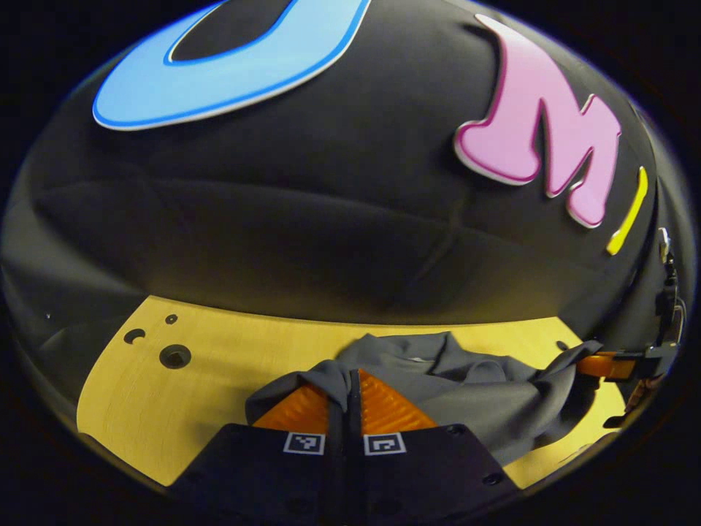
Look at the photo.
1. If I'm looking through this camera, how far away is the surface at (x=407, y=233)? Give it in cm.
It's 23.6 centimeters away.
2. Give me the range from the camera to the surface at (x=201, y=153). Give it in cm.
It's roughly 15.3 centimeters from the lens.
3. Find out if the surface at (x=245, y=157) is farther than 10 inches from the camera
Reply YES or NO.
NO.
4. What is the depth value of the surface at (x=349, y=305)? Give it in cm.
Somewhere near 33.3 centimeters.
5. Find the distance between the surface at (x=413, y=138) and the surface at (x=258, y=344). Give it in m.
roughly 0.368 meters
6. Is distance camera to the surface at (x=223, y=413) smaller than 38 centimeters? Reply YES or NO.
YES.
